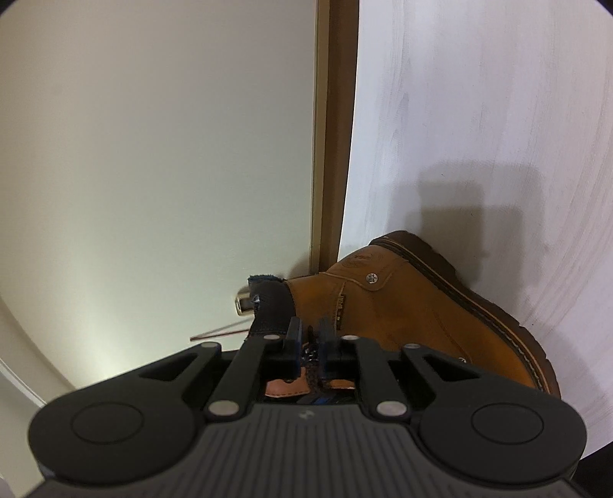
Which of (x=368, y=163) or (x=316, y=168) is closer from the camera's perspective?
(x=368, y=163)

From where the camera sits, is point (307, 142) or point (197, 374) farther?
point (307, 142)

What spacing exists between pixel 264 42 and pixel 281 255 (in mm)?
1317

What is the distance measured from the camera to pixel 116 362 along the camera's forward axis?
179.2 centimetres

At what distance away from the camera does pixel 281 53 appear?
115.6 centimetres

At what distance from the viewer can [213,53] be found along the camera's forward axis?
1013 millimetres

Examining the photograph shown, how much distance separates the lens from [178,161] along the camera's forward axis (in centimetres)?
125.4

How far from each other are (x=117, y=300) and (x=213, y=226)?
2.596ft

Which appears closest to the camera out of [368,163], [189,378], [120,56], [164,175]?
[189,378]

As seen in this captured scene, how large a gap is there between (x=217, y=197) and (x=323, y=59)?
954 millimetres

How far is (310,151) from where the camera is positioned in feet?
5.179

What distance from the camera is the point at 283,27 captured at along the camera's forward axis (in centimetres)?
106.5

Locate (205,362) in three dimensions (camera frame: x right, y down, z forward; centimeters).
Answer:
(-3.0, 2.8, 7.5)

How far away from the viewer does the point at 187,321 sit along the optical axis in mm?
1885

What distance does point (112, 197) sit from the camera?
46.20 inches

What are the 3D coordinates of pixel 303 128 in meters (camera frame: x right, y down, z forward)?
(-0.031, -0.748, 1.476)

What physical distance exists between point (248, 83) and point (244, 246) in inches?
37.76

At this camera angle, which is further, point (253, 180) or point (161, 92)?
point (253, 180)

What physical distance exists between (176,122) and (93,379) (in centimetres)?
212.7

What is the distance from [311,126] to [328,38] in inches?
20.87

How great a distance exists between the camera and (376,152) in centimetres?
23.2

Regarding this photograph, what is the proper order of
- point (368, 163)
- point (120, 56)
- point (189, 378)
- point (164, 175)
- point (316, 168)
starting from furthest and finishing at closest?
point (316, 168)
point (164, 175)
point (120, 56)
point (368, 163)
point (189, 378)

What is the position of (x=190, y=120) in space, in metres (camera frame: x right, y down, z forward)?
(-0.561, -0.678, 1.169)
